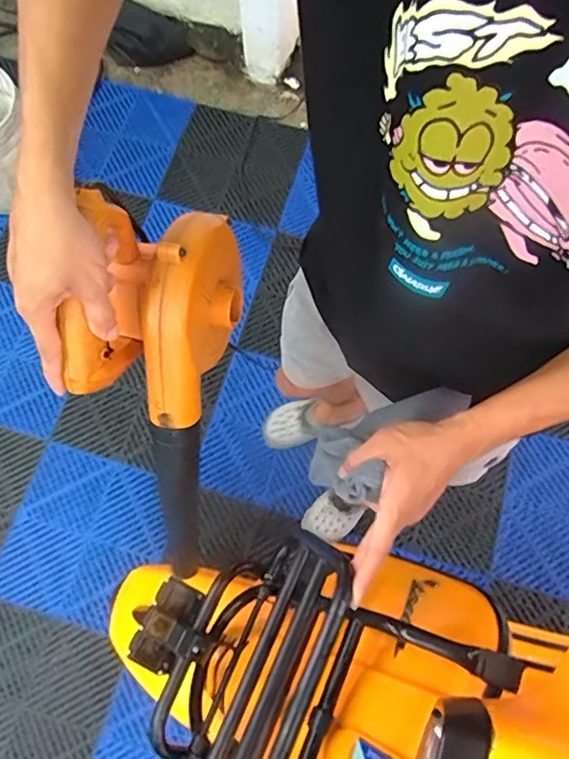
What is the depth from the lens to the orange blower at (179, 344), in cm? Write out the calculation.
Edge pixels: (231, 226), (174, 573)
Physical span across the line of sight: about 33.0 cm
Span in pixels = sqrt((231 - 174)^2 + (573 - 226)^2) = 352 px
Focal length: about 560 px
Distance = focal length * physical span / span in pixels = 560 * 33.0 / 352 = 52.5 cm
